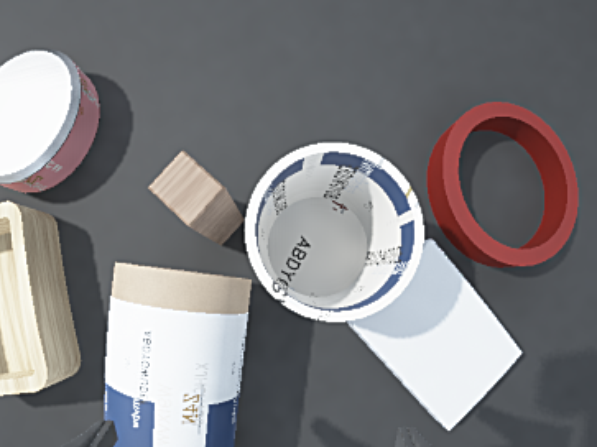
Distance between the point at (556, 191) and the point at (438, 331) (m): 0.119 m
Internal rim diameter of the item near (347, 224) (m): 0.057 m
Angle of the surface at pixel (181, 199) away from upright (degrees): 90°
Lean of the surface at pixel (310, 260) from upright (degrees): 90°
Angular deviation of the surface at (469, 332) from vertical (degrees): 90°
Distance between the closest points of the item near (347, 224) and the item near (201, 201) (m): 0.010 m
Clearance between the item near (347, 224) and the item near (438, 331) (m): 0.004 m
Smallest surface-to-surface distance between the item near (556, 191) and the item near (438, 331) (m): 0.016 m
